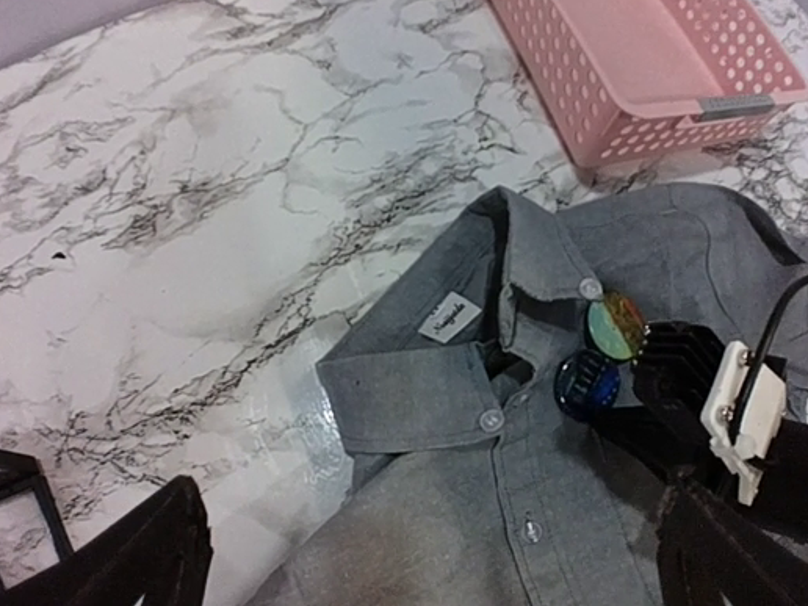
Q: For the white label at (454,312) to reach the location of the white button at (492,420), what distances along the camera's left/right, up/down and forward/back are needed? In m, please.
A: 0.015 metres right; 0.042 metres down; 0.073 metres back
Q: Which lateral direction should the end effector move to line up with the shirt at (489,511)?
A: Right
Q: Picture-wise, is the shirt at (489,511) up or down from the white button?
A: Down
